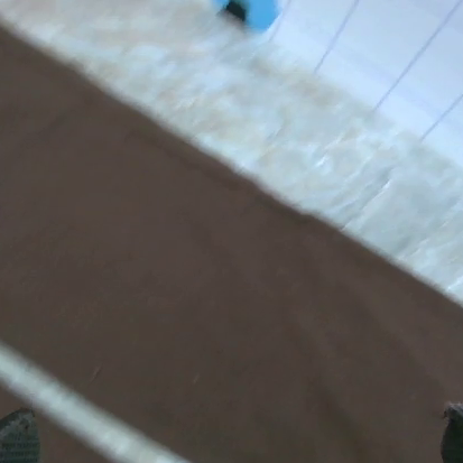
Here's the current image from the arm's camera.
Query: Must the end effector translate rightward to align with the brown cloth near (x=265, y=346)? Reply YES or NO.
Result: YES.
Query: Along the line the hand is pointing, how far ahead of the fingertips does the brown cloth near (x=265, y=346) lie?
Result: Roughly 17.9 cm.
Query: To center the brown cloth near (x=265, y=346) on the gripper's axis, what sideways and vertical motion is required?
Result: Right by 1.9 cm, then down by 10.6 cm.
